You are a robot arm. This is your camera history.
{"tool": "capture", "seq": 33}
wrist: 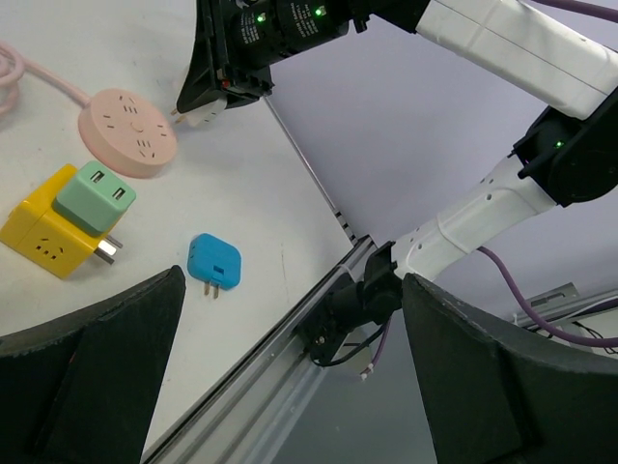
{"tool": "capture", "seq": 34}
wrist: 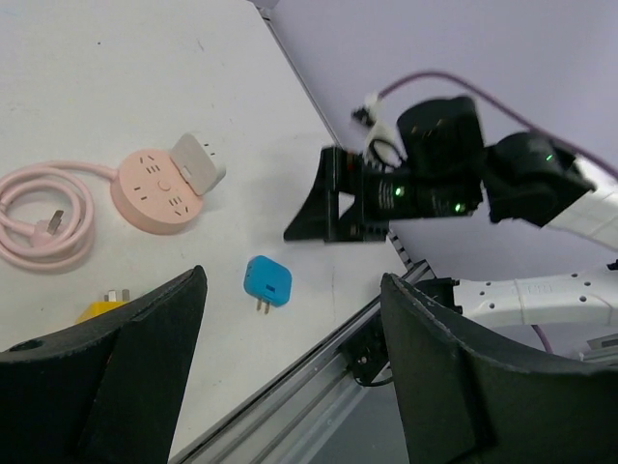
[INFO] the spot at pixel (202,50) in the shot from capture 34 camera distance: 65 centimeters
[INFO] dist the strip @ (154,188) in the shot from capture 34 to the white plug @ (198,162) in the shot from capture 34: 6 centimeters
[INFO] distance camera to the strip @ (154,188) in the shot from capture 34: 43 centimeters
